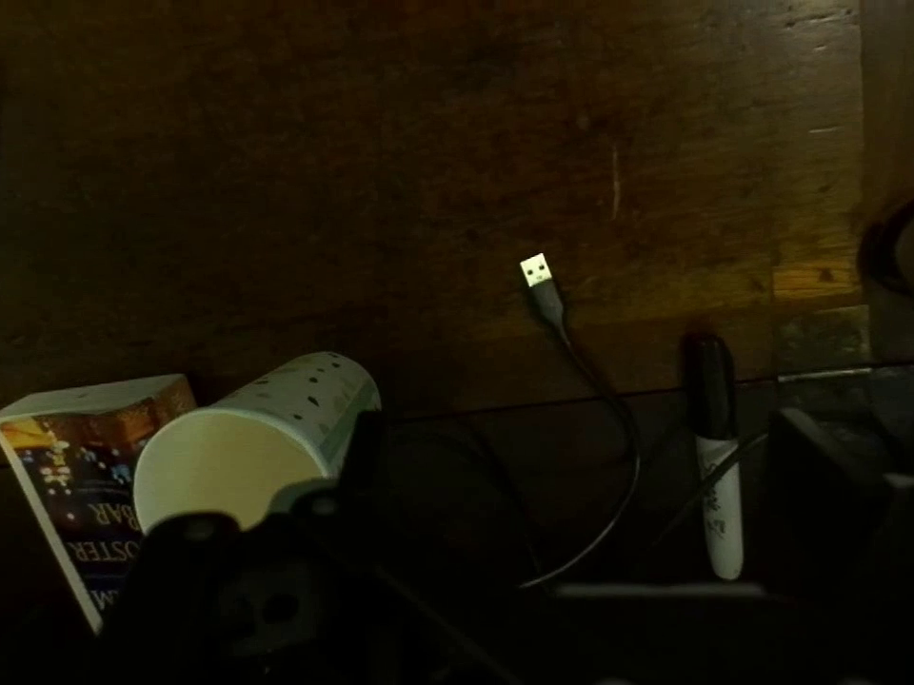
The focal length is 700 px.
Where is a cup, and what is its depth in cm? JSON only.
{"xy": [260, 443], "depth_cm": 26.6}
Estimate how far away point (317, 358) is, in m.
0.351
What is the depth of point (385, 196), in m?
0.333
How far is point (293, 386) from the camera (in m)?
0.301
